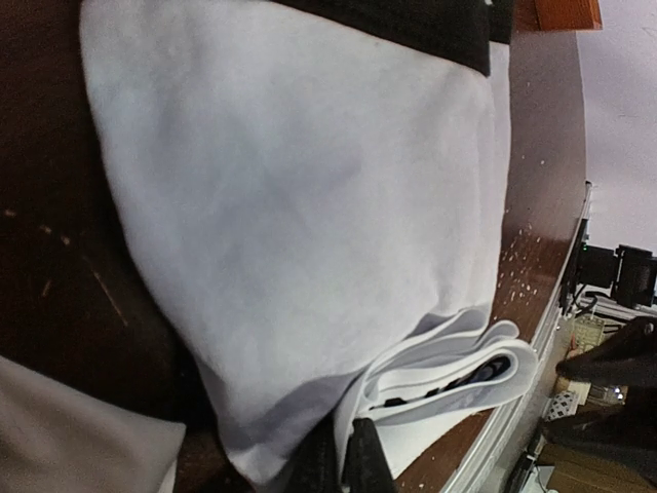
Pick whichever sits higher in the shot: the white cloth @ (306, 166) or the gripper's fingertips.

In the shot, the white cloth @ (306, 166) appears higher than the gripper's fingertips.

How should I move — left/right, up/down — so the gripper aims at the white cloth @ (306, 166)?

About 0.3 inches to the left and 2.9 inches up.

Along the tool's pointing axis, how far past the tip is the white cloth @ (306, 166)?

Around 0.2 inches forward.

